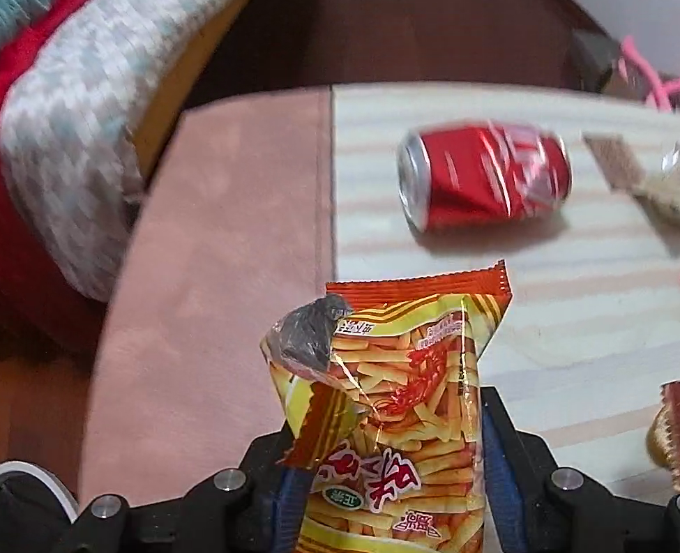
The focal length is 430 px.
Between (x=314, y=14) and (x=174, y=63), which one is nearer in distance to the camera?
(x=174, y=63)

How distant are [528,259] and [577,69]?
4.102 ft

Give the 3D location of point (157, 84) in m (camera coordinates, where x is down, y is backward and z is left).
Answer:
(-0.231, -0.450, 0.228)

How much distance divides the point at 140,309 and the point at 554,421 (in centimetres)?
27.4

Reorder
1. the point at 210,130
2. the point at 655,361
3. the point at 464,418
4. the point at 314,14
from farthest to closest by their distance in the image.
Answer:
the point at 314,14 > the point at 210,130 > the point at 655,361 > the point at 464,418

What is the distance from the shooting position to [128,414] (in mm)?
237

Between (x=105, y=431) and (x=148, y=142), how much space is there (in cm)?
35.3

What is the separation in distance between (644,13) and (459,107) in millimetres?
1200

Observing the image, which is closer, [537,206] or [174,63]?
[537,206]

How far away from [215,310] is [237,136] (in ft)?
0.574

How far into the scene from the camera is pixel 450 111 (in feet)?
1.165

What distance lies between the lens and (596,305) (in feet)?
0.789

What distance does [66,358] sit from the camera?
75.1 centimetres

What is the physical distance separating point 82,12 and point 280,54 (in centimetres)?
74.0

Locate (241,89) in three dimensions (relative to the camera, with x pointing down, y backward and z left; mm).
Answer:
(-550, -1166, 304)

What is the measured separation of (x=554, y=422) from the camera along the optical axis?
20.6cm

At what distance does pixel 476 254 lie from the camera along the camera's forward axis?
271 mm

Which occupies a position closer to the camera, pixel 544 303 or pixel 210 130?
pixel 544 303

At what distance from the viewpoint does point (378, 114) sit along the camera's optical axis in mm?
361

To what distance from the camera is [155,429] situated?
0.230 meters

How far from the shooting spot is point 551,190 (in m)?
0.243

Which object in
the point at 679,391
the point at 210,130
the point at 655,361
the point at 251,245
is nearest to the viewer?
the point at 679,391

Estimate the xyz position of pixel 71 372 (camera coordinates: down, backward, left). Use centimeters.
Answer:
(18.6, -73.3, 55.3)
